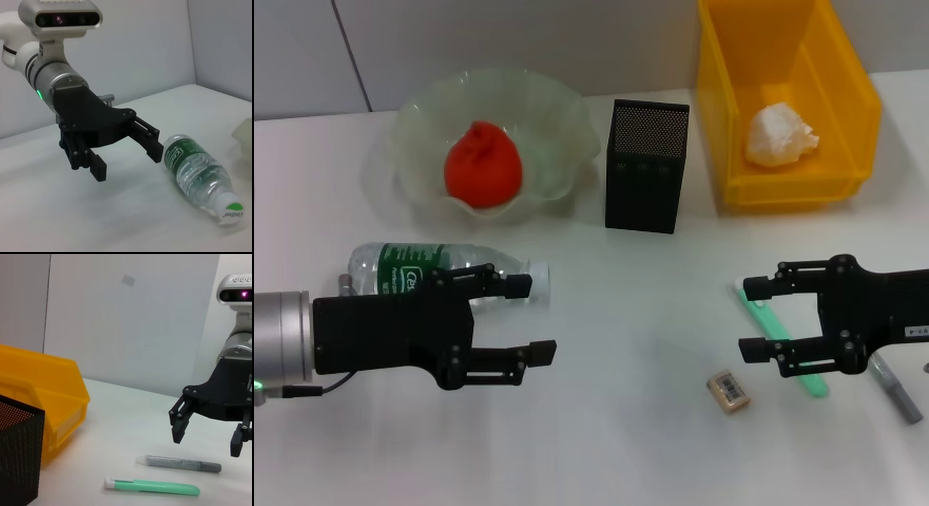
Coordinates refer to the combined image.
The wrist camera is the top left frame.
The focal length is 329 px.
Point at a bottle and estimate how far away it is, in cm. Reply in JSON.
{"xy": [197, 174], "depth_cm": 41.0}
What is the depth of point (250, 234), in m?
0.371
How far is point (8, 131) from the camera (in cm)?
84.8
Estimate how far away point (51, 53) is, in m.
0.392
